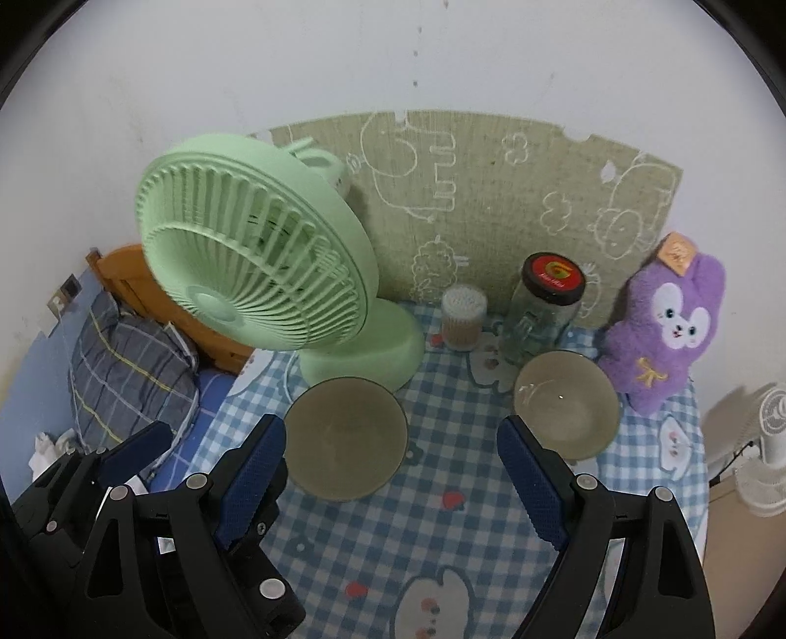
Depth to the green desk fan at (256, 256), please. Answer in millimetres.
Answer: 147 mm
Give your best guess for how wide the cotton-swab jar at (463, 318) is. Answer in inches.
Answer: 2.1 in
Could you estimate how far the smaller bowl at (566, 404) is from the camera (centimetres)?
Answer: 29.6 cm
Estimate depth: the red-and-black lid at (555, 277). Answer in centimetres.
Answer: 27.1 cm
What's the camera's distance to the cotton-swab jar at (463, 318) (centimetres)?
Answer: 34.9 cm
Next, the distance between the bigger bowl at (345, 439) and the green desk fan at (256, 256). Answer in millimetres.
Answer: 224 mm
